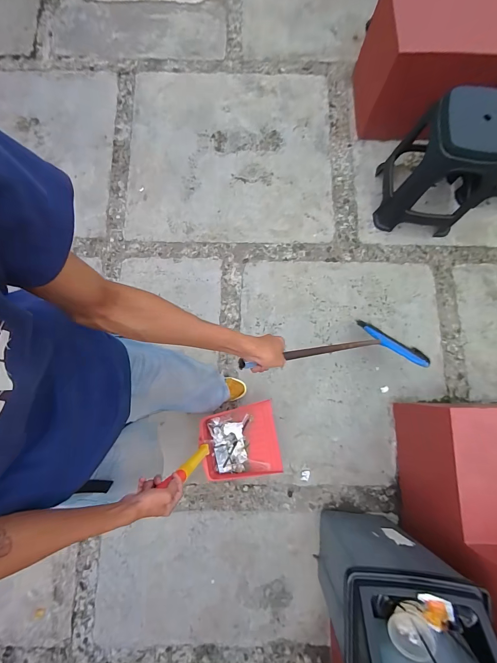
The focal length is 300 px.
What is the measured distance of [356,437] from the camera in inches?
50.21

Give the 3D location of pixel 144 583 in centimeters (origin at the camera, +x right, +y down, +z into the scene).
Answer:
(-40.2, 97.4, 112.0)

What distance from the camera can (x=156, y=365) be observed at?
0.63 metres

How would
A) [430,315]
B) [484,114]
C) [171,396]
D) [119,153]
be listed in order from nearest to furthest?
[171,396], [484,114], [430,315], [119,153]

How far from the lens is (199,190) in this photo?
1467 mm

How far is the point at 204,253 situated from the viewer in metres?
1.43

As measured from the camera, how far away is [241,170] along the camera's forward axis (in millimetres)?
1498

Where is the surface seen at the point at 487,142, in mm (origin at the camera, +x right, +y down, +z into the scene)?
(809, -638, 1039)

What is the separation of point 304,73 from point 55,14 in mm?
1491

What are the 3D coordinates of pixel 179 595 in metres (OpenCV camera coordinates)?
(-0.268, 1.023, 1.126)

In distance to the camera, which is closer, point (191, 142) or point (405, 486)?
point (405, 486)

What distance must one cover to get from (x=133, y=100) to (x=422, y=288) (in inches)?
69.24

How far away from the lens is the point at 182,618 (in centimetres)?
111.6

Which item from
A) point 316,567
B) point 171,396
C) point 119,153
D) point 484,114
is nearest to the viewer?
point 171,396

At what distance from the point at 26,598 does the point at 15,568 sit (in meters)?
1.19

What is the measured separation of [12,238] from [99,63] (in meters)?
2.10

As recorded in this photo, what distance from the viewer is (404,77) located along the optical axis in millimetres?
1202

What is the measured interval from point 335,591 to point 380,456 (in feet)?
1.67

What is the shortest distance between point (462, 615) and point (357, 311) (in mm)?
1022

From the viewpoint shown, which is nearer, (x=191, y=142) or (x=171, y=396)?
(x=171, y=396)

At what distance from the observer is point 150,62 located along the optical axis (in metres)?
1.67

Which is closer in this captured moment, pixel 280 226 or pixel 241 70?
pixel 280 226

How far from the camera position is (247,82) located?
160.5 cm
